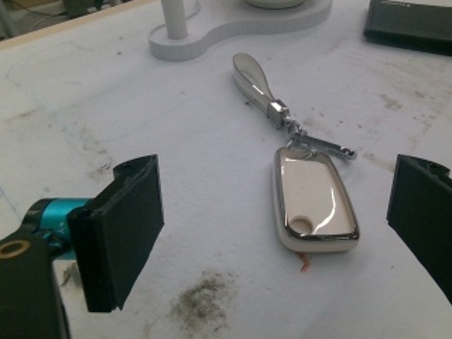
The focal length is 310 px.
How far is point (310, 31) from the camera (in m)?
0.335
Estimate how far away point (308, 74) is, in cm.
27.8
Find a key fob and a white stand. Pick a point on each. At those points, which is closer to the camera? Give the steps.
Key fob: at (315, 219), depth: about 16.0 cm
White stand: at (221, 19), depth: about 32.4 cm
Compare the depths: 16.0 < 32.4
Closer to the camera: key fob
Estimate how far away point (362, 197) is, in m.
0.185
